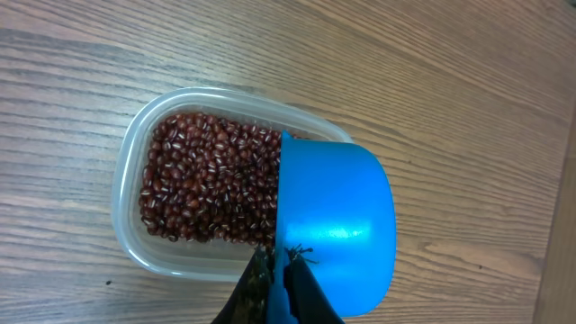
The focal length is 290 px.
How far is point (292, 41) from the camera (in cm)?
26.6
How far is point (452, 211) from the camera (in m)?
0.360
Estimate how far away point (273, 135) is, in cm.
22.5
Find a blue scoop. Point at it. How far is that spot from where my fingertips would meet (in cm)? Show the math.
Where the fingertips would meet: at (285, 267), depth ≈ 9.5 cm
Blue scoop: at (335, 220), depth ≈ 10.2 cm
Ahead = object depth − fingertip depth = 10.2 − 9.5 = 0.7 cm
Right of the fingertips ≈ 1.7 cm
Down from the fingertips ≈ -1.4 cm
Distance = √(ahead² + right² + down²) = √(0.7² + 1.7² + (-1.4)²) = 2.3 cm
